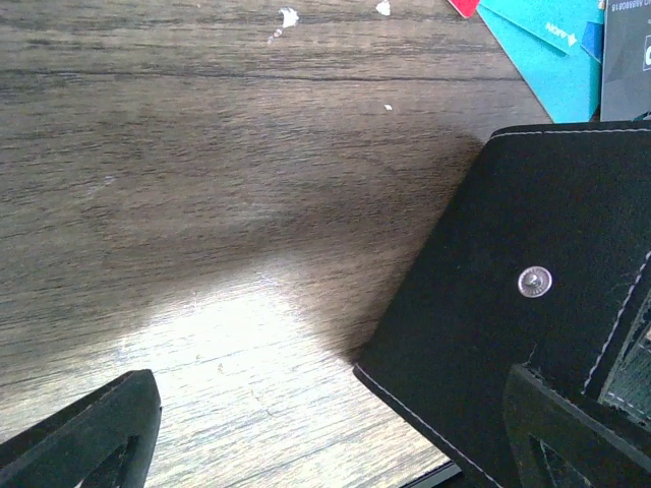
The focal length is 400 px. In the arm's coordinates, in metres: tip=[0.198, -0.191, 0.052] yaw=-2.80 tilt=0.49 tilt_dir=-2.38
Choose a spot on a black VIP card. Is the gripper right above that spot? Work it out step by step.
Black VIP card: at (627, 50)
Going straight down, the gripper lands at: (271, 320)
Error right in the picture ≈ 0.170 m
Error up in the picture ≈ 0.098 m
Picture right, in the arm's axes = (cos(yaw), sin(yaw)) = (cos(-2.80), sin(-2.80)) = (-0.942, -0.335)
Picture up, in the arm's axes = (-sin(yaw), cos(yaw)) = (0.335, -0.942)
Move = error right × picture right + error up × picture up = 0.170 × (-0.942, -0.335) + 0.098 × (0.335, -0.942) = (-0.127, -0.149) m
Goal = tip + move = (0.198, -0.191) + (-0.127, -0.149) = (0.071, -0.340) m
Length of the move = √((-0.127)² + (-0.149)²) = 0.196 m
Lined up (within 0.02 m)? 0.196 ≥ 0.02, so no
